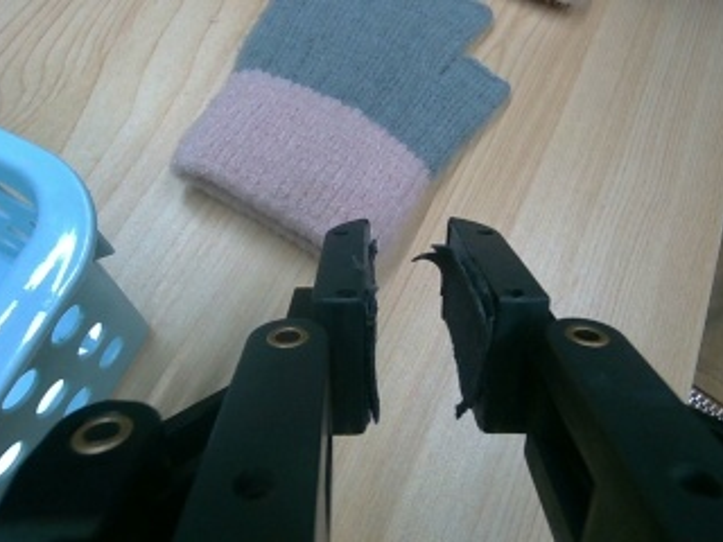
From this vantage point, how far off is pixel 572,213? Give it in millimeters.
196 millimetres
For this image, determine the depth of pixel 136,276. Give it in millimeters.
166 millimetres
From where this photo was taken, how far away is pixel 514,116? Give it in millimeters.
211 millimetres
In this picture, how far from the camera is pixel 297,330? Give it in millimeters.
78 millimetres
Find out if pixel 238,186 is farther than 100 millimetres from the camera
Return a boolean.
True
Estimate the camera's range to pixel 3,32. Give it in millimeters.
195 millimetres
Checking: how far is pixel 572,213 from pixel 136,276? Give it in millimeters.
166 millimetres
